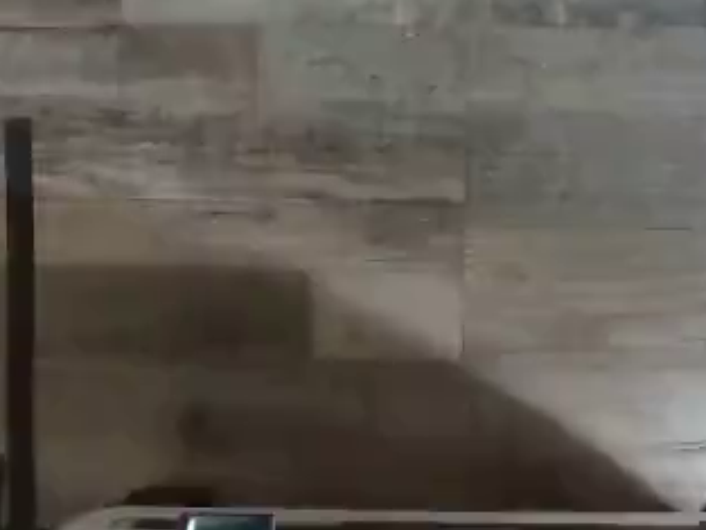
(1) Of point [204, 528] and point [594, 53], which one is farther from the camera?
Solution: point [594, 53]
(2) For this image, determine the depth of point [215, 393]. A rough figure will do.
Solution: 38 inches
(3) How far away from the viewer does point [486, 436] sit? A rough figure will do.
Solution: 38 inches
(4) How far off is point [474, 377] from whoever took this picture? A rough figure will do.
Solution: 38 inches
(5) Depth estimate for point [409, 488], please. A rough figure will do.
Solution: 38 inches
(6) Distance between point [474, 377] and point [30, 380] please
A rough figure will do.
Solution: 12 inches
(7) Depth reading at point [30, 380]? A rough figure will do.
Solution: 38 inches
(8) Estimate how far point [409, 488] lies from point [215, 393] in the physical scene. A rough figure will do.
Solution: 6 inches
